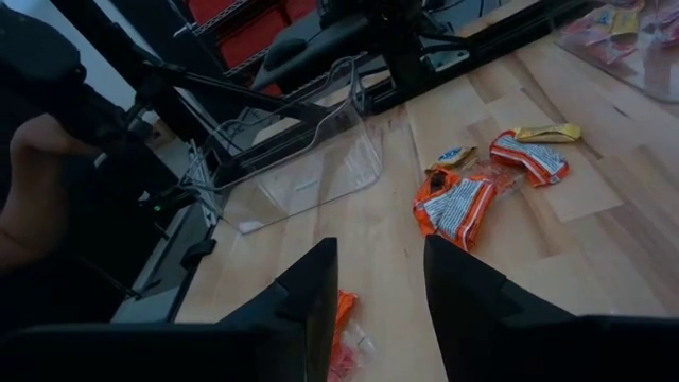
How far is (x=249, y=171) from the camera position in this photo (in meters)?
0.60

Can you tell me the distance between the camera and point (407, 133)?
0.46 m

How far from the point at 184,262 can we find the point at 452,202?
15.72 inches

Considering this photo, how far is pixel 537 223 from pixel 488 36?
1.147 feet

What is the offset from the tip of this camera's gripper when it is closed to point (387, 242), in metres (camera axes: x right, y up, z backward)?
(0.034, -0.029, -0.226)

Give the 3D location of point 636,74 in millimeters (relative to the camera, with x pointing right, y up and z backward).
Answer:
(282, 114, -328)

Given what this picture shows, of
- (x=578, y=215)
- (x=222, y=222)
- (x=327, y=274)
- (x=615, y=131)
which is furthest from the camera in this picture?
(x=222, y=222)

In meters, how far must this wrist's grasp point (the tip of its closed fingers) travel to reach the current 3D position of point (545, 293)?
0.18

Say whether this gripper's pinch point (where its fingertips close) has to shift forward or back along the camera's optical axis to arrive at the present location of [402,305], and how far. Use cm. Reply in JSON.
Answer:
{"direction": "forward", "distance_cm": 16.8}

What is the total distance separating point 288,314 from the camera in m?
0.06

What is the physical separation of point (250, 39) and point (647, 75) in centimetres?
253.0

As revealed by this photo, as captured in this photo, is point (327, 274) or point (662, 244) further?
point (662, 244)

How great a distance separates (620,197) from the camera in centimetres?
25.0

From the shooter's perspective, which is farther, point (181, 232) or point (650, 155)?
point (181, 232)

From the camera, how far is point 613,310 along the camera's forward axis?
0.20m

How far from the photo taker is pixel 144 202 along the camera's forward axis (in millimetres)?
715

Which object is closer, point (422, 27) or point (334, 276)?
point (334, 276)

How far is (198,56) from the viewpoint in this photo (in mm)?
2560

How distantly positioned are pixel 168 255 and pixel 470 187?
107.03 inches

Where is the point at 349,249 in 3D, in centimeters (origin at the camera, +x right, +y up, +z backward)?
(0.8, -5.8, -35.5)

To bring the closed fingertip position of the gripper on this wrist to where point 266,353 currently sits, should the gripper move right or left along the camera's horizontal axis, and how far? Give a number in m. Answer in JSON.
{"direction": "left", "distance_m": 0.020}

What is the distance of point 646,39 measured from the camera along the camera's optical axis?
13.94 inches

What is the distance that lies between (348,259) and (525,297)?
286 millimetres

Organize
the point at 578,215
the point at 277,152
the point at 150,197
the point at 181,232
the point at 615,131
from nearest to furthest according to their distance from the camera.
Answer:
the point at 578,215 < the point at 615,131 < the point at 277,152 < the point at 150,197 < the point at 181,232

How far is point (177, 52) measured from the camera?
100.46 inches

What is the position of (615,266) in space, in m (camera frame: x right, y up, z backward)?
(0.175, -0.047, -0.219)

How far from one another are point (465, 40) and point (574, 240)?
36.7 cm
